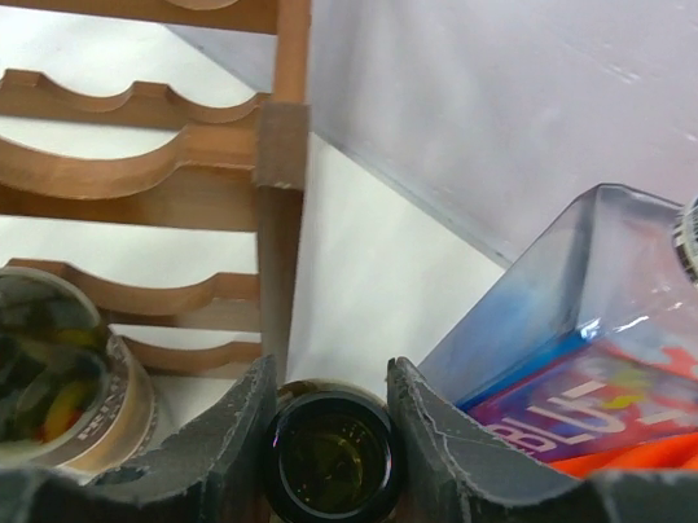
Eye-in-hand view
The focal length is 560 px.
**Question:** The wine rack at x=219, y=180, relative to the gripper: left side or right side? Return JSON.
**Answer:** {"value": "left"}

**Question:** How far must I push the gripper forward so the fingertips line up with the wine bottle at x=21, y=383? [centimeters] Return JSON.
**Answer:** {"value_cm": 1.8}

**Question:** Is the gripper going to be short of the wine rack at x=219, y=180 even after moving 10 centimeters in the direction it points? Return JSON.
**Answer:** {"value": false}

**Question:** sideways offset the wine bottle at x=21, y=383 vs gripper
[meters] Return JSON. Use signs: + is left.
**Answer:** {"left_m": 0.108}

